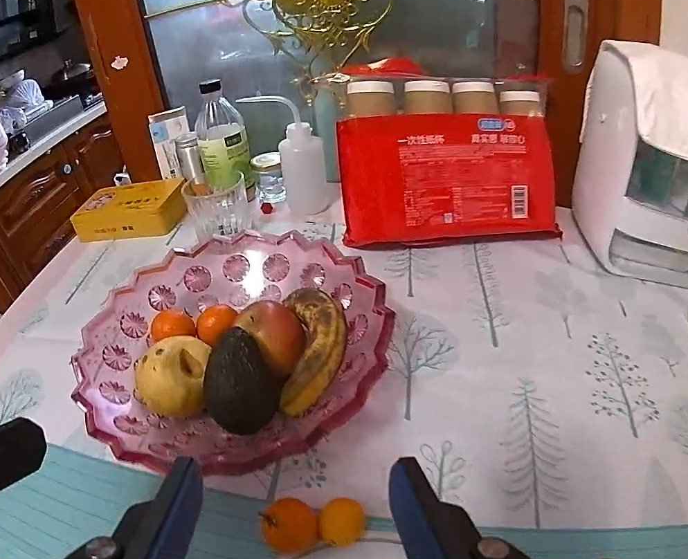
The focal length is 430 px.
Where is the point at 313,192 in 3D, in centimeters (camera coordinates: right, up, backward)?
(-4.0, 12.3, -58.9)

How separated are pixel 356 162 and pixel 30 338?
0.463 metres

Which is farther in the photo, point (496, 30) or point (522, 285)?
point (496, 30)

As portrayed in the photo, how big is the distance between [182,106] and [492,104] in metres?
0.495

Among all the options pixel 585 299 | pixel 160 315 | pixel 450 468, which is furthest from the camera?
pixel 585 299

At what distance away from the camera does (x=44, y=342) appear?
1.398 ft

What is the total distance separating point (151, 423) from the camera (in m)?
0.304

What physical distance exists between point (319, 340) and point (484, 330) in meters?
0.183

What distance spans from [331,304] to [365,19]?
1.465 feet

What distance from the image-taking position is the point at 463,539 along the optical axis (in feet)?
0.251

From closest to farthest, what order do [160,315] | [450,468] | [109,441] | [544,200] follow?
[109,441]
[450,468]
[160,315]
[544,200]

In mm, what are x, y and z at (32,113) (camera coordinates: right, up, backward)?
(-1136, 704, -1209)

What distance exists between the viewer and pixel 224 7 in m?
0.557

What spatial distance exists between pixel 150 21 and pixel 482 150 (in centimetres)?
55.2

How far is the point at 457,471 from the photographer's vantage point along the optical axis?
0.297 metres

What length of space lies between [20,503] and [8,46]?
220.0cm

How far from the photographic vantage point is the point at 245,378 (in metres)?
0.295

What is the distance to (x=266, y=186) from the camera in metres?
0.622

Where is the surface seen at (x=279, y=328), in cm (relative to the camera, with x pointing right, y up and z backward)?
(-5.3, -4.1, -34.5)

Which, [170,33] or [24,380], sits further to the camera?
[170,33]

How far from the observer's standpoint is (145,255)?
1.815ft

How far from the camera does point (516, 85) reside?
0.476 metres

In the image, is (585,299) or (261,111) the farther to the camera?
(261,111)
